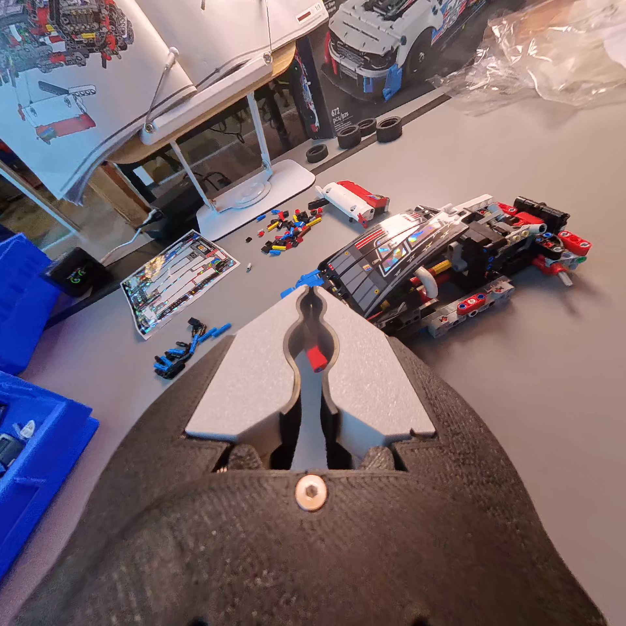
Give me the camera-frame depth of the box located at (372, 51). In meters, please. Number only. 0.460
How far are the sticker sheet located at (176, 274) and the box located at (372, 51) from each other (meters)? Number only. 0.513
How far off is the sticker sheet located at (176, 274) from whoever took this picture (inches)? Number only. 16.2
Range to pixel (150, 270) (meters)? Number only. 0.459
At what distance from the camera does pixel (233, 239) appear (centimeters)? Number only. 43.1
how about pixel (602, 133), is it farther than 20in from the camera No
